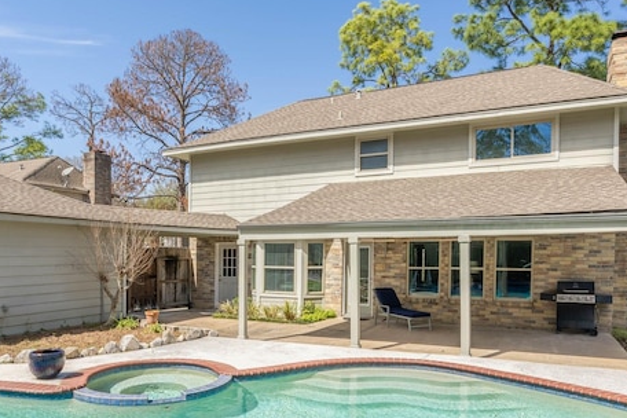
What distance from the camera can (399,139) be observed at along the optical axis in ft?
44.0

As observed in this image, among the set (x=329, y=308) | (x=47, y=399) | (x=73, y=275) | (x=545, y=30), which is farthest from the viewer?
(x=545, y=30)

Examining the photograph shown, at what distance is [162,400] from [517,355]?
682cm

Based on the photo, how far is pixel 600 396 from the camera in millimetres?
6831

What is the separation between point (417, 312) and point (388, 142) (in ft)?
16.3

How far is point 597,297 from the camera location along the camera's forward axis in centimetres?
1104

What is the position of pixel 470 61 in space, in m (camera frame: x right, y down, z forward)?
(8.42, -7.97, 25.82)

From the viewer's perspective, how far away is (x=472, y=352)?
30.6 ft

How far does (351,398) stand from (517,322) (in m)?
6.73

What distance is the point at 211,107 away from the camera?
27.8m

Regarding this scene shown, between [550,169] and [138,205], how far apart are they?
25.3m

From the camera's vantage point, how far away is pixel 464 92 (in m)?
14.4

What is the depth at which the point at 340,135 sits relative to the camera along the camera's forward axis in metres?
13.6

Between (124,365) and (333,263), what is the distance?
7161mm

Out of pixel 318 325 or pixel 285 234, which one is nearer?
pixel 285 234

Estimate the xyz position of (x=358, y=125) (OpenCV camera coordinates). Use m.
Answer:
(1.23, -2.37, 13.26)

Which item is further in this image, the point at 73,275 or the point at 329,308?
the point at 329,308

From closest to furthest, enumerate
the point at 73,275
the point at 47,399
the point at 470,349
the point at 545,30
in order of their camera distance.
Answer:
the point at 47,399
the point at 470,349
the point at 73,275
the point at 545,30

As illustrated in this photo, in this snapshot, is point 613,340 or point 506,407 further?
point 613,340

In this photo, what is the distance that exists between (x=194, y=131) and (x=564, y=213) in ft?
75.2

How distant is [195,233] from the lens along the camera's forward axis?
13408mm

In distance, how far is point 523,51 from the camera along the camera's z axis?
941 inches

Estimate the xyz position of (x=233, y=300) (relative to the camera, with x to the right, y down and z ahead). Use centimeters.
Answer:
(-261, 295, 1430)
